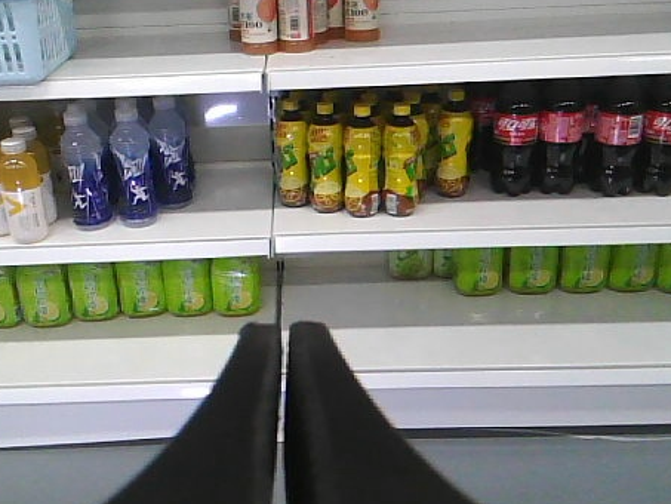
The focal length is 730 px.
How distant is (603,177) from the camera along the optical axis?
1420mm

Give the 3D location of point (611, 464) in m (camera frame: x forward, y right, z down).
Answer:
(1.416, 0.494, 0.380)

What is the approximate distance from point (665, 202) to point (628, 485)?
19.99 inches

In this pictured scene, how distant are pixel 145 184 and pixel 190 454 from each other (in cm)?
129.4

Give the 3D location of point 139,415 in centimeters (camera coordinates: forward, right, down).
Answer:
(140.8, -36.8, 30.9)

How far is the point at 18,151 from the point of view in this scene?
1221mm

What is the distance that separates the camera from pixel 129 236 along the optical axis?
1.32 meters

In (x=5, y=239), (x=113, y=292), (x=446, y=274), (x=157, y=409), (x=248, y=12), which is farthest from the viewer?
(x=446, y=274)

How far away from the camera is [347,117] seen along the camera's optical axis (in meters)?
1.32

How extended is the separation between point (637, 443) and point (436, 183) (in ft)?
1.99

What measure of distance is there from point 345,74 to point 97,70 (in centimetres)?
41.0

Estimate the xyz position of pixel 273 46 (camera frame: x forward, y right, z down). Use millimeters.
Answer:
(1260, -106, -355)

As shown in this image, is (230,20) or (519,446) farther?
(519,446)

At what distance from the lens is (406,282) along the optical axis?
164.7 cm

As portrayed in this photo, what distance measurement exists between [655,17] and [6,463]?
4.901 feet

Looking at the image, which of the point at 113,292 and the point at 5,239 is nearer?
the point at 5,239

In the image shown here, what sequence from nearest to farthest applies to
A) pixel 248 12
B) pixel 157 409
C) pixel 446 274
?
pixel 248 12, pixel 157 409, pixel 446 274

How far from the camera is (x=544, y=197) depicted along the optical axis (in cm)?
142.2

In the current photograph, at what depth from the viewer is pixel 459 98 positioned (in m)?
1.36

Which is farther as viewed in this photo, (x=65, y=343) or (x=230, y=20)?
(x=65, y=343)

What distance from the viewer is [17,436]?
1.42 m

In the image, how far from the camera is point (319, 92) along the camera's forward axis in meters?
1.34

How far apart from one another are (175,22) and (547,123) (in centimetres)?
74.7
